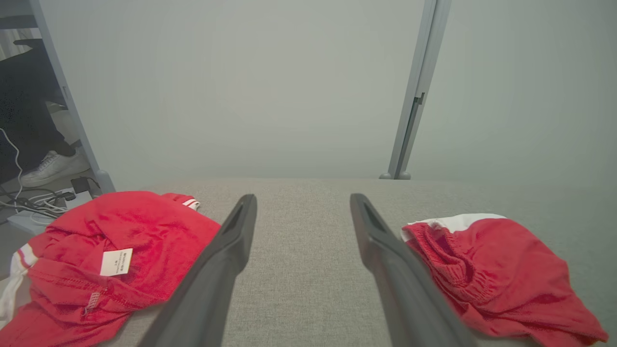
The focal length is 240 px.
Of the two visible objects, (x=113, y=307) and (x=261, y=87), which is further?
(x=261, y=87)

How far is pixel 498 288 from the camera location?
20.8 cm

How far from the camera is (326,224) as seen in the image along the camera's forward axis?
0.35m

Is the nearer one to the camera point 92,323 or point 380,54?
point 92,323

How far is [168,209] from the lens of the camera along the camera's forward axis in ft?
1.01

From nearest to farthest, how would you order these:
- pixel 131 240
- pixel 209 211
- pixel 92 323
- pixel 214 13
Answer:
pixel 92 323
pixel 131 240
pixel 209 211
pixel 214 13

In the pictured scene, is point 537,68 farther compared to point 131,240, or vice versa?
point 537,68

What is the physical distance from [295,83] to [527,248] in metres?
0.61

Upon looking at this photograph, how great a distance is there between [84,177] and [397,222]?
145.8cm

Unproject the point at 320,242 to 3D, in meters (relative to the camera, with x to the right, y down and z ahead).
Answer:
(0.016, 0.077, 0.316)

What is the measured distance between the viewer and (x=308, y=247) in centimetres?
30.7

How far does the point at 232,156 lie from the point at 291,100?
26.4 cm

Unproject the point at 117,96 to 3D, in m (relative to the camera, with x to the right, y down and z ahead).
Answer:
(-0.546, -0.254, 0.659)

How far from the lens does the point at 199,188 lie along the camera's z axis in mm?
454

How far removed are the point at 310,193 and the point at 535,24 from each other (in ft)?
2.54

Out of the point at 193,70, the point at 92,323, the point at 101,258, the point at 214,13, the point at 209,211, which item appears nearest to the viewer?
the point at 92,323

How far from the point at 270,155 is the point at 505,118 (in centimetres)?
75.7

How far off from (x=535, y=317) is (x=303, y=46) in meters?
0.67

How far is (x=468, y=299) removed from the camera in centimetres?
21.2

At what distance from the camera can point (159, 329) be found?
0.170ft

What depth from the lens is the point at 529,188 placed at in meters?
0.49

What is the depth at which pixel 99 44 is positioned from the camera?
589 millimetres

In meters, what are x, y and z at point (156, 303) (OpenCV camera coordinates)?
(-0.147, 0.115, 0.223)
